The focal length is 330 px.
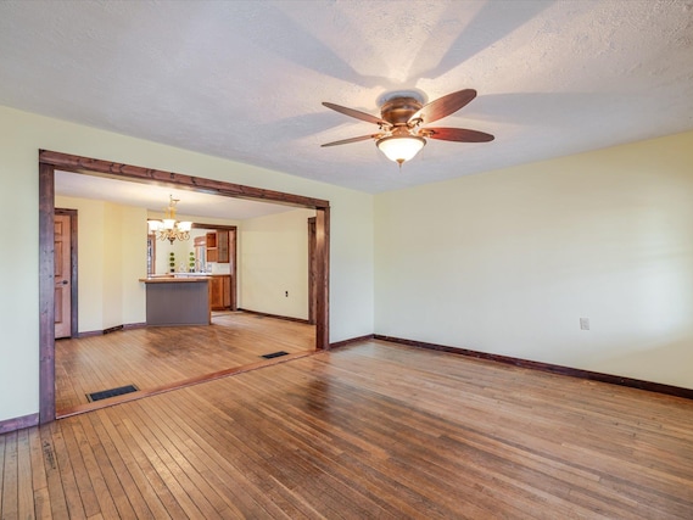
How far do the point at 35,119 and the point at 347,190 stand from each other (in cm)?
357

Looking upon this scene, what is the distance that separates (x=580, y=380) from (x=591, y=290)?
967 millimetres

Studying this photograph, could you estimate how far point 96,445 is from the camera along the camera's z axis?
2.31m

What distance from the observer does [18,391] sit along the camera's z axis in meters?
2.55

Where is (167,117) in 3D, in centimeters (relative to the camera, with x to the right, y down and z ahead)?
(-143, -114, 267)

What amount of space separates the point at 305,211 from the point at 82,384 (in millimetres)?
4454

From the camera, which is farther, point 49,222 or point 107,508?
point 49,222

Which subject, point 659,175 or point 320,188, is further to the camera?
point 320,188

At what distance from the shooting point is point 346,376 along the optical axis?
12.1ft

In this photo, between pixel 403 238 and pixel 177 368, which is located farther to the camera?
pixel 403 238

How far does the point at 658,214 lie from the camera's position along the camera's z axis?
3212 millimetres

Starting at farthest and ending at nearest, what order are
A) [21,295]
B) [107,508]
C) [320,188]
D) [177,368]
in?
[320,188] → [177,368] → [21,295] → [107,508]

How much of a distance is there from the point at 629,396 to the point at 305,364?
3.30m

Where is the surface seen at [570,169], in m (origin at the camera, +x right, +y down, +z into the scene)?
(2.48, -1.00, 3.71)

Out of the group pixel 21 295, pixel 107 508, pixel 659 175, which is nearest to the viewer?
pixel 107 508

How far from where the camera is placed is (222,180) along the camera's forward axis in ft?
12.2

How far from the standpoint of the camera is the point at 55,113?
8.56 ft

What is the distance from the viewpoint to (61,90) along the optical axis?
89.0 inches

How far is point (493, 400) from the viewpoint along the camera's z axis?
3.06m

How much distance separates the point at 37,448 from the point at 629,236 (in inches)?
208

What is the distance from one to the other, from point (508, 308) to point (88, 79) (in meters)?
4.56

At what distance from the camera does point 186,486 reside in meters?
1.88

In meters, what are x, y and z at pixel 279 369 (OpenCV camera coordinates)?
(-0.79, 1.29, 3.94)
